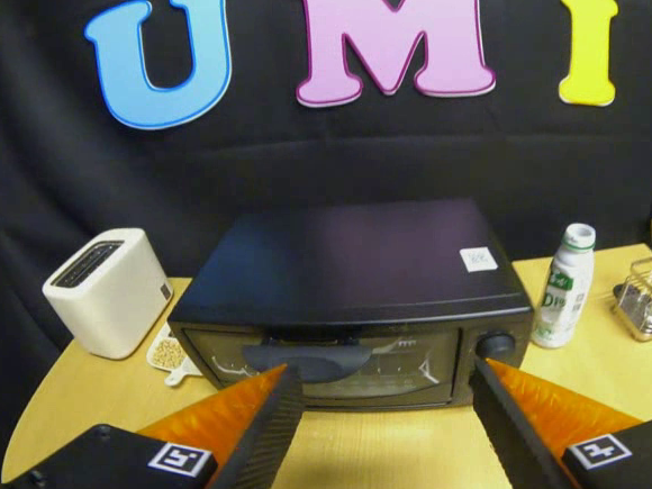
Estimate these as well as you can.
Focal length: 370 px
is the camera less than 10 in away from point (184, 71) -> No.
Estimate how far from the lens the white toaster located at (108, 291) is. (Unit: inches) Roughly is fine. -> 19 in.
Would you say the round knob located at (495, 345) or point (451, 208) is farther from the camera? -> Point (451, 208).
What's the z-distance of the white bottle located at (567, 286) from the camera (inches)? Roughly is fine. -> 13 in.
What depth does the camera see point (322, 165) at (inches)? Roughly is fine. -> 28 in.
Need depth of the toaster oven located at (352, 300) from the camera. (Unit: inches) Roughly is fine. -> 12 in.
how far is it the white bottle located at (567, 286) to the toaster oven located at (352, 300)
(Unit: inches) Roughly is fine. -> 10 in.
